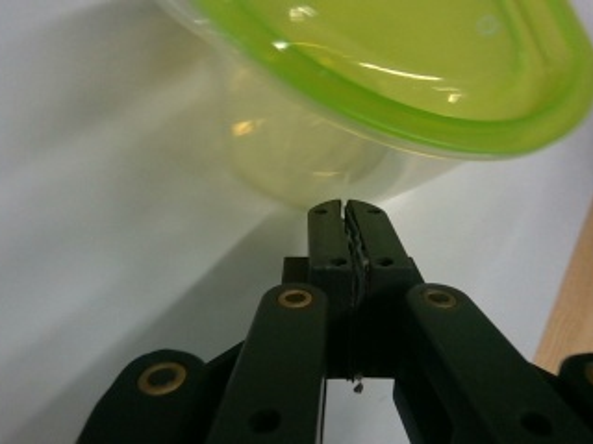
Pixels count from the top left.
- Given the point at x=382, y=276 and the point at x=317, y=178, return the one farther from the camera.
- The point at x=317, y=178.
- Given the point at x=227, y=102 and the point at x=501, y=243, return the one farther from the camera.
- The point at x=501, y=243.
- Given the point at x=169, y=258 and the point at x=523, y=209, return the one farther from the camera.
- The point at x=523, y=209.
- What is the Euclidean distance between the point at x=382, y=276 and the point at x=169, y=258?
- 6.1 cm.
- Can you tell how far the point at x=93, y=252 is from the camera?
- 10.4 cm.
